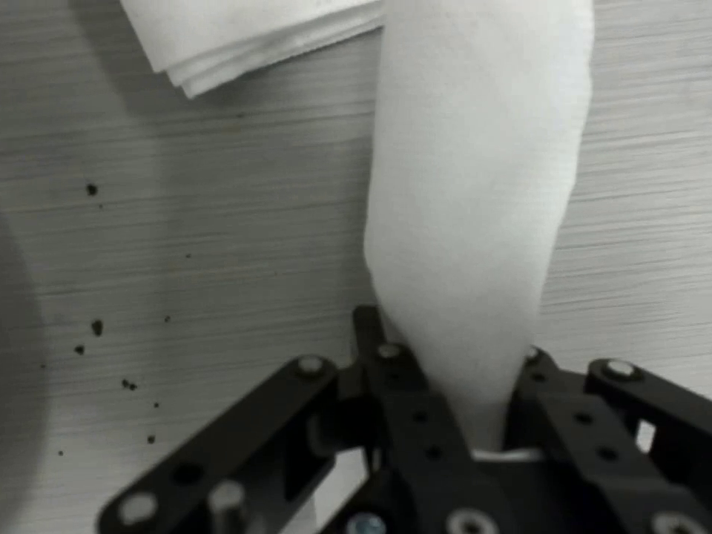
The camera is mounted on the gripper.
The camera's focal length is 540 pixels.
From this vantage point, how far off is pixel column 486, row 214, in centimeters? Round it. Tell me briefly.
About 13 centimetres.
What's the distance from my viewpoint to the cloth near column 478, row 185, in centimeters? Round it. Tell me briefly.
Roughly 13 centimetres.
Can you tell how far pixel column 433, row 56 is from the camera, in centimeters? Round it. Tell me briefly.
13 centimetres.
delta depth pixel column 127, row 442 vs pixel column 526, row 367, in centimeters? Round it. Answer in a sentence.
Depth difference is 11 centimetres.
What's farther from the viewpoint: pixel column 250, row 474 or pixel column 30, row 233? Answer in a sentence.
Pixel column 30, row 233, it's more distant.
